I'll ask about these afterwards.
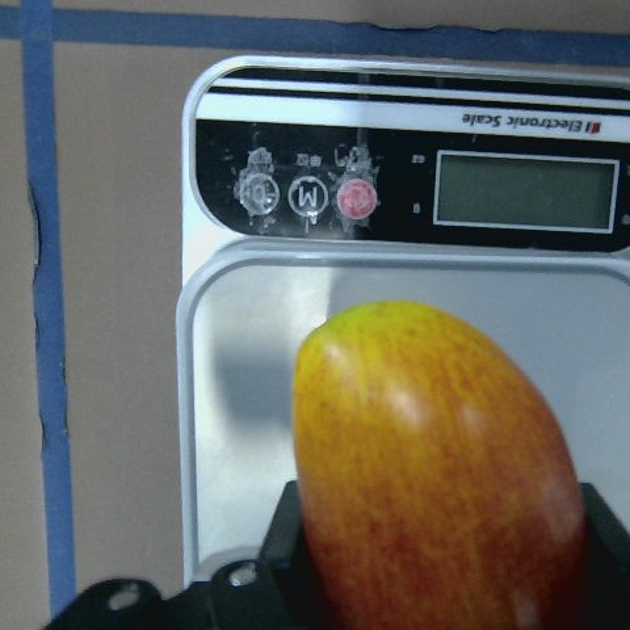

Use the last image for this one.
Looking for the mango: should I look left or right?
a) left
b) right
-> b)
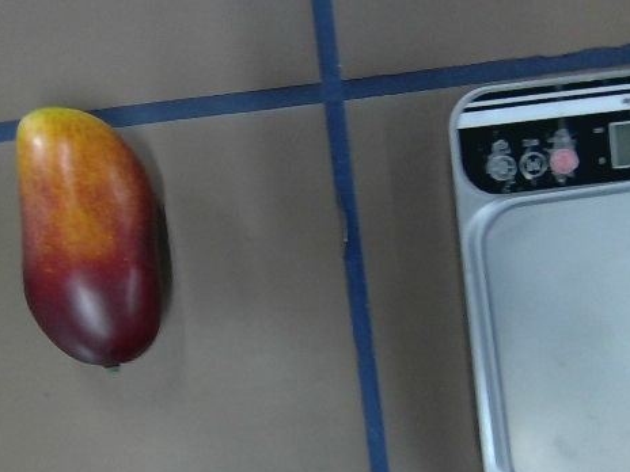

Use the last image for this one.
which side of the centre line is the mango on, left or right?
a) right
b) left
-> b)
